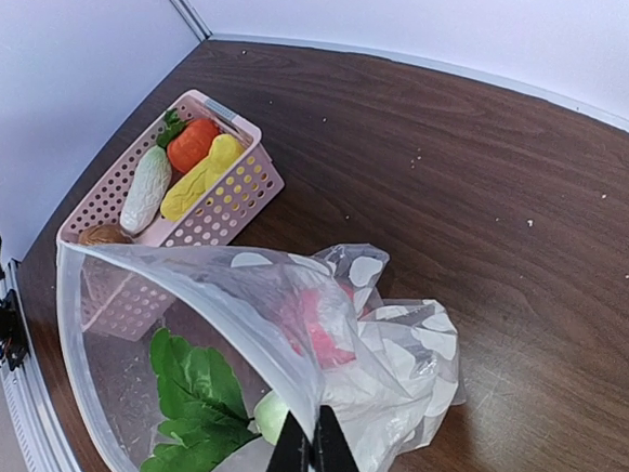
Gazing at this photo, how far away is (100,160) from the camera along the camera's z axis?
2.207ft

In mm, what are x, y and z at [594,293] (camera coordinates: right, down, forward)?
(236, 50, 245)

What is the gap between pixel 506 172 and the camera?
32.8cm

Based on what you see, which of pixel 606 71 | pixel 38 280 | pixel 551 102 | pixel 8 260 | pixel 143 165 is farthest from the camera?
pixel 8 260

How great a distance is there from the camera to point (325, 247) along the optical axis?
14.46 inches

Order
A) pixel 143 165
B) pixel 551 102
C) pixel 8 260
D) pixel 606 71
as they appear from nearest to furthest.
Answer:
pixel 606 71 → pixel 551 102 → pixel 143 165 → pixel 8 260

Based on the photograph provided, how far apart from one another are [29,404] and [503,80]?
83.9 centimetres

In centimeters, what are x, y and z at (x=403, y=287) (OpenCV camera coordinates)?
(7.9, 4.6, 31.8)

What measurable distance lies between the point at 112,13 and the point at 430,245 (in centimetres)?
79.0

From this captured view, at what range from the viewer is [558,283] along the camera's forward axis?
0.263 m

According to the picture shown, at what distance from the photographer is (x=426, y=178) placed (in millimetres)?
361

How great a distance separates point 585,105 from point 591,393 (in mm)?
307

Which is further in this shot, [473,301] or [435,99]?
[435,99]

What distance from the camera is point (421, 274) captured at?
0.318 m

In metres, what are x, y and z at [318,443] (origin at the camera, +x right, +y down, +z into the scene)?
(0.001, 0.046, 0.074)

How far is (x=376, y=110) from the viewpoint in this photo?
431 millimetres

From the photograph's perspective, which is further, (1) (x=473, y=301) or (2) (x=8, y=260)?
(2) (x=8, y=260)

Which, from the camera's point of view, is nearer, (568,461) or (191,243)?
(568,461)

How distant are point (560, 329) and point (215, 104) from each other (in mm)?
436

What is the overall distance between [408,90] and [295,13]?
10.55 inches

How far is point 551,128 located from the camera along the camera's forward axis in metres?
0.327

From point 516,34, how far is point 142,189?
0.505 metres

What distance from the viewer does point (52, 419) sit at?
1.308ft
